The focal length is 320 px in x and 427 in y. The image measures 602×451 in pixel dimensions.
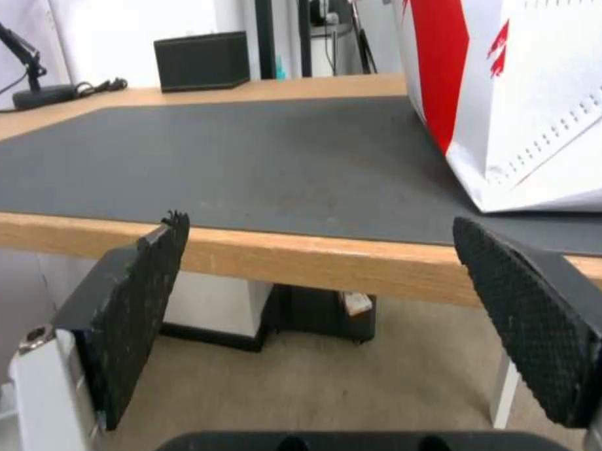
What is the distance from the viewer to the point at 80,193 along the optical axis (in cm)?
34.7

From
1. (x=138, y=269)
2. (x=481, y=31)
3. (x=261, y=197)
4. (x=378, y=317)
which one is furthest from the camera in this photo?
(x=378, y=317)

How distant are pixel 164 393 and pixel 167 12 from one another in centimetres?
95.6

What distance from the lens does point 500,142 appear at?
0.217 metres

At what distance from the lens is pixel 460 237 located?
4.90 inches

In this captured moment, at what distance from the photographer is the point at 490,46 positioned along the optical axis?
205 millimetres

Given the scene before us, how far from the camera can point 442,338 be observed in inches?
47.48

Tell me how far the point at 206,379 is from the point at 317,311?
1.508 feet

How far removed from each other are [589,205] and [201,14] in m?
0.908

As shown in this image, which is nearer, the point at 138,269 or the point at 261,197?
the point at 138,269

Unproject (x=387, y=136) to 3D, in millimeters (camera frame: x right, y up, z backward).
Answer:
(107, 82, -395)

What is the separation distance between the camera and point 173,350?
4.249ft

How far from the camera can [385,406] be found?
1028 millimetres

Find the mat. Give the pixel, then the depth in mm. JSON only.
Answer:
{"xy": [243, 158], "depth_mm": 383}

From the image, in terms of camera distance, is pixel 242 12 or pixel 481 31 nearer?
pixel 481 31

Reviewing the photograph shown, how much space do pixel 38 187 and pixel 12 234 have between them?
0.204 feet

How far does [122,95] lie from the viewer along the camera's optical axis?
860 millimetres

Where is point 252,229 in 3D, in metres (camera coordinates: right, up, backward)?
(-0.039, -0.002, -0.258)

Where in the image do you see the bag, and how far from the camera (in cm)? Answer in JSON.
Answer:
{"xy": [525, 93], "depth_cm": 20.5}
